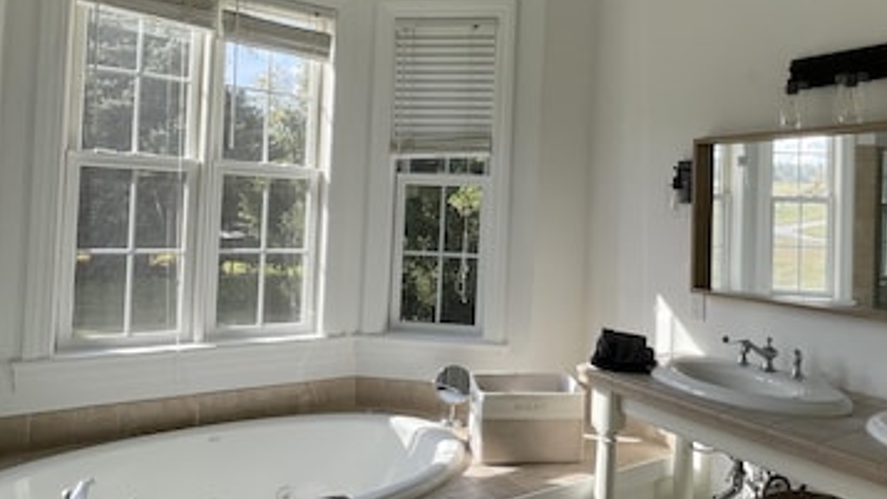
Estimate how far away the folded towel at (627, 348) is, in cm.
227.0
